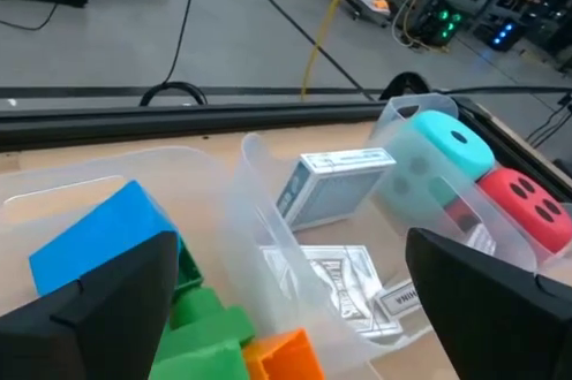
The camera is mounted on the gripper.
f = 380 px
Question: If you flipped this picture across its vertical axis, on which side of the cyan die at (437, 154) would the blue brick at (103, 248) be: right or left?
Answer: Right.

Question: After a horizontal flip of the image, would the blue brick at (103, 248) sit on the right side of the red die at (518, 206)?
Answer: Yes.

Question: At a constant speed, which of the red die at (518, 206) or the blue brick at (103, 248) would the camera reach later if heading straight for it?
Answer: The red die.

Question: From the camera's view, which side of the gripper is the cyan die at (437, 154) on, left or right?
Answer: Right.

